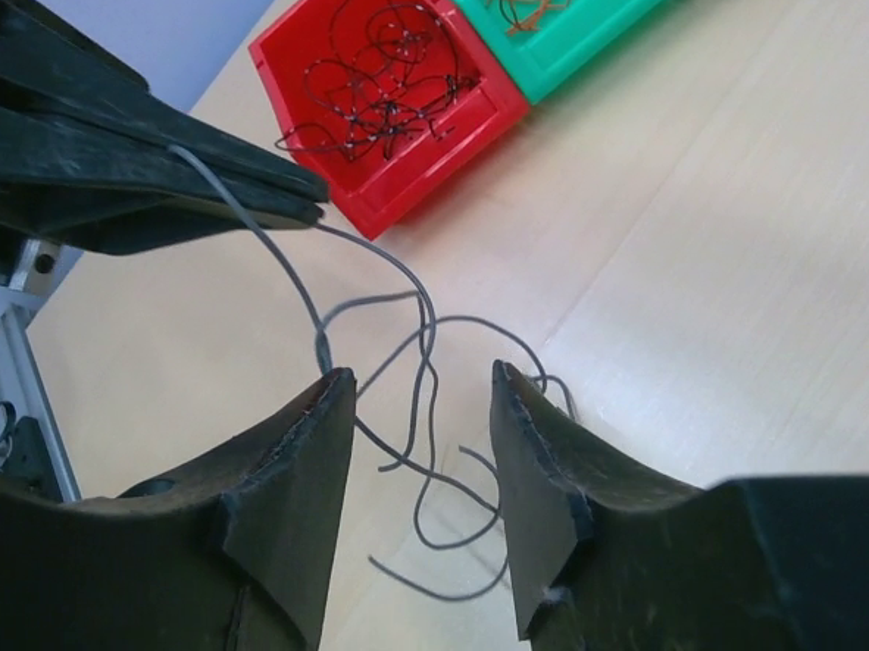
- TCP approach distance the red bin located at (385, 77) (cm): 31.9
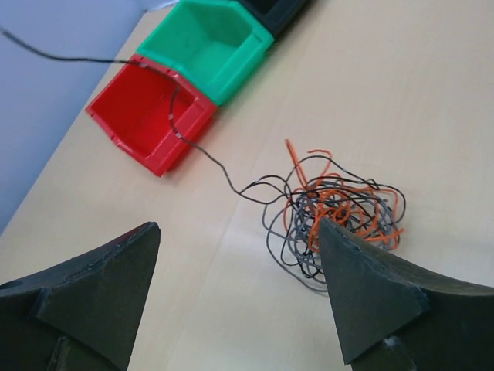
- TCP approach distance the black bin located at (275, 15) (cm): 35.1
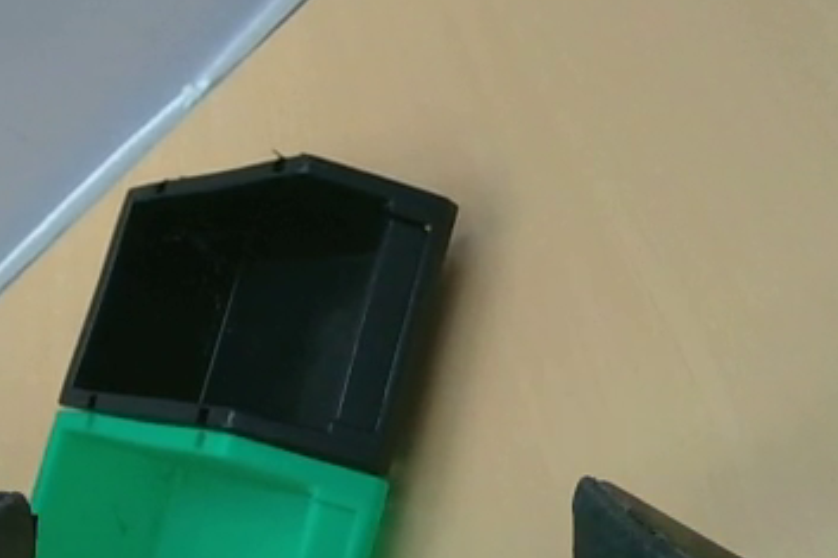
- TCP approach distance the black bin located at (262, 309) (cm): 27.0
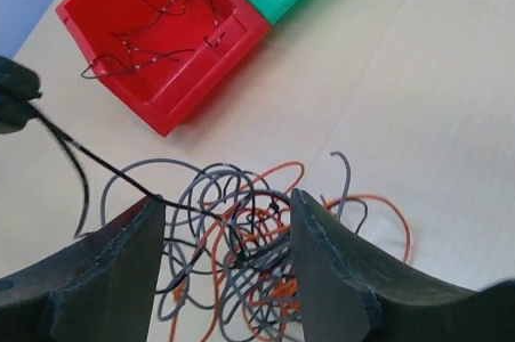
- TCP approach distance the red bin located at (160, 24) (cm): 31.3
